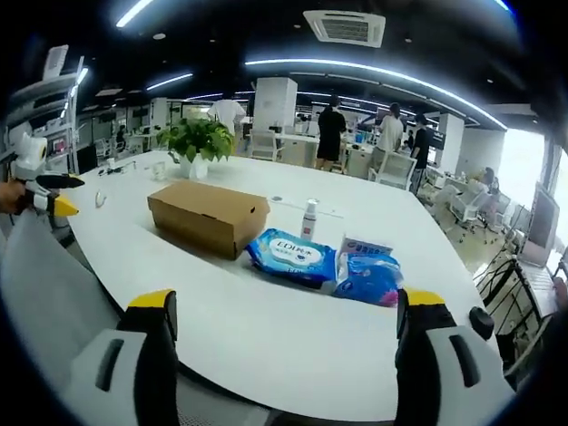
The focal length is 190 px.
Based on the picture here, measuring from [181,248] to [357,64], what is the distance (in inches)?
176.93

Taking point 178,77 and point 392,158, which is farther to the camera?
point 178,77

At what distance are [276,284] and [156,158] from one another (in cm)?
153.2

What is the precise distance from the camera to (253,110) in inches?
214.36

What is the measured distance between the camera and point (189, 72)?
3891 mm

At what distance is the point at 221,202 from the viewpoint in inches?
16.92

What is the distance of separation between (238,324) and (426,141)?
10.882 feet

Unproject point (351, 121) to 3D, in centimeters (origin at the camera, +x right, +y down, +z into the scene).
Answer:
(217.8, -293.0, 538.5)

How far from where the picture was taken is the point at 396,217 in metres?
0.659

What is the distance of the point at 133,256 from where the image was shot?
34.1 centimetres

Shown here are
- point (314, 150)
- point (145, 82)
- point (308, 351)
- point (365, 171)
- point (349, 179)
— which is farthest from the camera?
point (145, 82)

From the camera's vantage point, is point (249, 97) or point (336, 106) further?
point (249, 97)

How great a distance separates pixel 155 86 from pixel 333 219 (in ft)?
22.851

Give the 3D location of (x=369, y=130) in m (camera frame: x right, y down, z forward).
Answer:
(2.702, -2.606, 5.183)

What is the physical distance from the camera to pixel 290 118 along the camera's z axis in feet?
18.379

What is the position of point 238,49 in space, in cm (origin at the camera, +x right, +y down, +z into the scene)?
(-101.0, -357.6, 294.2)

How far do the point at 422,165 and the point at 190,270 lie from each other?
3.306 meters

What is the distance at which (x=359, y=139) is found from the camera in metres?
4.832

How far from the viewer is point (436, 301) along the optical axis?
0.234ft

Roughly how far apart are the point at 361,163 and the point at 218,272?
3.020 metres

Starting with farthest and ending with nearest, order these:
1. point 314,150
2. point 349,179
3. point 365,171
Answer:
point 314,150 → point 365,171 → point 349,179

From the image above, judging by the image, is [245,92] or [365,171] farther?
[245,92]

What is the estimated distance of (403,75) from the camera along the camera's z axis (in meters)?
2.698
